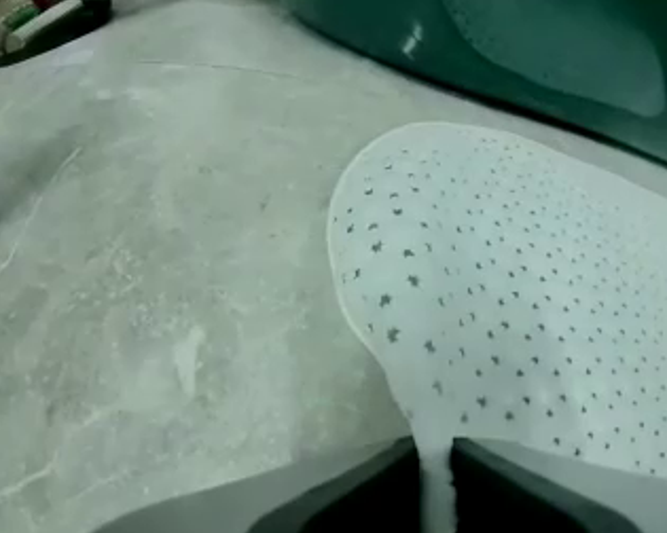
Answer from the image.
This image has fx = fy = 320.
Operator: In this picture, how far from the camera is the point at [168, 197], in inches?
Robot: 6.8 in
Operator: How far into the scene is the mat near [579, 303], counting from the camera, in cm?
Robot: 13.4 cm
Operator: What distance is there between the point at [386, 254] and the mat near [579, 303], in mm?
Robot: 106 mm
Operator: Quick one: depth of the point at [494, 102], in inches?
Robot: 11.6 in
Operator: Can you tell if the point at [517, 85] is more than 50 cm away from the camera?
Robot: no
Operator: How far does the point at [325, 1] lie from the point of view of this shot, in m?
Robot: 0.267 m
